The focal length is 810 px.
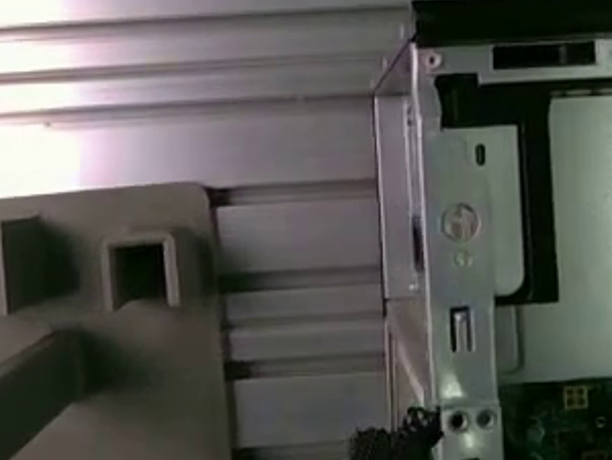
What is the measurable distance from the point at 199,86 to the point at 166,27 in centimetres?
3.1

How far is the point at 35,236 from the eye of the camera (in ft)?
1.192

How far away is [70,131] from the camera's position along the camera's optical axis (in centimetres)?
37.2

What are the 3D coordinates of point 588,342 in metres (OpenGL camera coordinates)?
(0.076, -0.030, -0.218)

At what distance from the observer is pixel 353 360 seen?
0.378 meters

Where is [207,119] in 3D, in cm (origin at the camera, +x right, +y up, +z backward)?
(-4.5, 5.1, -37.1)

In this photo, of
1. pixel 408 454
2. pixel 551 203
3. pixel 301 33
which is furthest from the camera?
pixel 301 33

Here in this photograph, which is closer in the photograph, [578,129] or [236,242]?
[578,129]

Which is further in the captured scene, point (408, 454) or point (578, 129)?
point (578, 129)

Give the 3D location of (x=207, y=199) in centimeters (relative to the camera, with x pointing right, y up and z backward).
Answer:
(-4.4, 1.4, -36.8)

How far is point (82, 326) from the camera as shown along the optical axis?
37.1 cm

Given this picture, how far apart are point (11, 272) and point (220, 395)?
106 millimetres

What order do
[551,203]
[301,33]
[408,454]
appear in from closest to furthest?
[408,454] → [551,203] → [301,33]

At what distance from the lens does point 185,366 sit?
37.3cm

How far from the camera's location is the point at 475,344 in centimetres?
20.5

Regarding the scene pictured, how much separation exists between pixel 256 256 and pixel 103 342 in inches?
3.06

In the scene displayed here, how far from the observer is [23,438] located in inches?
11.87

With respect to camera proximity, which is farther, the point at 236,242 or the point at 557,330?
the point at 236,242

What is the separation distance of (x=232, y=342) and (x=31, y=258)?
9.5 cm

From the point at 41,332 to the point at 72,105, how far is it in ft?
0.337

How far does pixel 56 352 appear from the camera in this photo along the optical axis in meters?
0.346

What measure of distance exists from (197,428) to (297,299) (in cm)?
7.2

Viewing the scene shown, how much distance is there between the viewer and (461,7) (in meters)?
0.199
